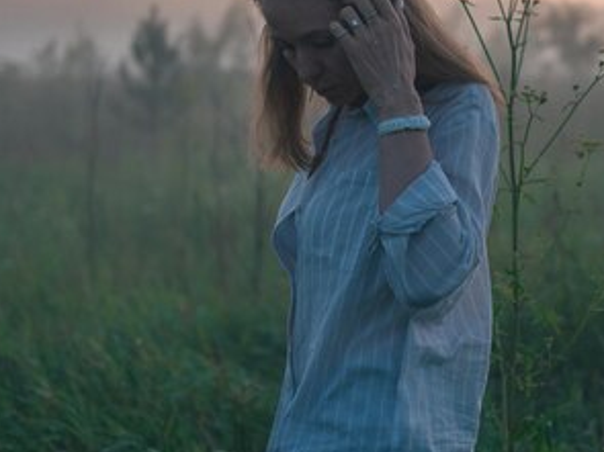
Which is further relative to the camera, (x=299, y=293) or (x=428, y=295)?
(x=299, y=293)

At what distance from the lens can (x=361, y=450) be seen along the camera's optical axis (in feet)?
5.95

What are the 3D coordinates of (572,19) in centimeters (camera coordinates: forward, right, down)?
(4166, 981, -751)

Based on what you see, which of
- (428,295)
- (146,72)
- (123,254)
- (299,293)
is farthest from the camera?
(146,72)

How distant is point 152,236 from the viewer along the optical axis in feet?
28.4

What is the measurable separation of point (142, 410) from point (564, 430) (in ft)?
5.37

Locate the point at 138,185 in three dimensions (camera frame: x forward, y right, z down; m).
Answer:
(11.70, -1.64, -0.41)

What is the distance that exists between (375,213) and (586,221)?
6518mm

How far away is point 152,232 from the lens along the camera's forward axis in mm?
8794

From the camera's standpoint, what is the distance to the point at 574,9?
41.8 m

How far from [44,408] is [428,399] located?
2935mm

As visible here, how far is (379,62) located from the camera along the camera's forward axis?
5.95 ft

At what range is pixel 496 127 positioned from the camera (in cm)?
193

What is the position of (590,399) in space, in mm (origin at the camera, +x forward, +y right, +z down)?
(4877, 1221, 736)

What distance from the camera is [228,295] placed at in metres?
6.37

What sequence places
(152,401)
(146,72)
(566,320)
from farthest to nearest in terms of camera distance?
(146,72)
(566,320)
(152,401)

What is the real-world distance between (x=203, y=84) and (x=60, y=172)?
15.9 ft

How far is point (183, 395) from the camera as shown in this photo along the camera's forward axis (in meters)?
4.60

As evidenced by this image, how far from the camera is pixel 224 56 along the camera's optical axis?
27.1 m

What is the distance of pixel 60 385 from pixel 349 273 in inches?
126

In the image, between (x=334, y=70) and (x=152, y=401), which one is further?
(x=152, y=401)

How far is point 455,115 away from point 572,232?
538cm

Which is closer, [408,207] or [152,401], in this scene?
[408,207]
